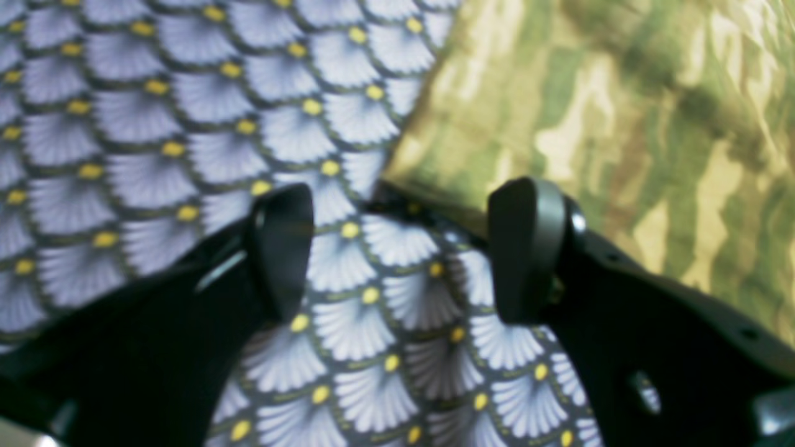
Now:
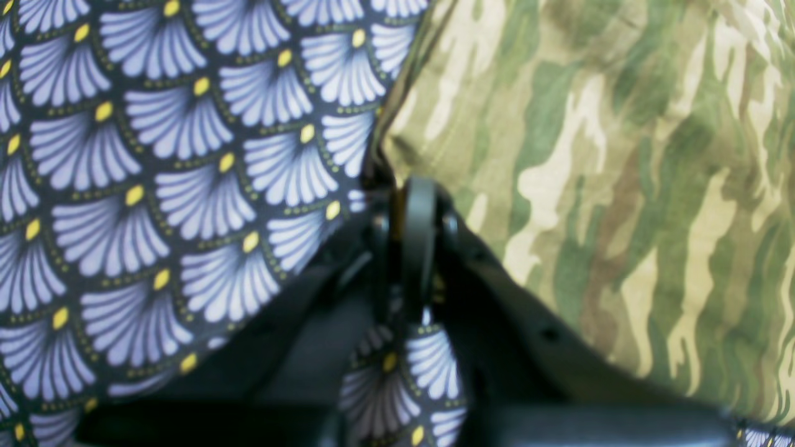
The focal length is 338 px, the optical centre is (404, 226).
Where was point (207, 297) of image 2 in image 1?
hidden
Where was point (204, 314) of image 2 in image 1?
hidden
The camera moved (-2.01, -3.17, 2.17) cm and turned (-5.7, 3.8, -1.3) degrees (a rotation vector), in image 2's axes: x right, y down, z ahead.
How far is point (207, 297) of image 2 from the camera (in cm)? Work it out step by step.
Same point in image 1: hidden, so can't triangulate
Estimated depth ≈ 10.6 cm
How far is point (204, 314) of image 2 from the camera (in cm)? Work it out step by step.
Same point in image 1: hidden, so can't triangulate
Estimated depth ≈ 10.5 cm
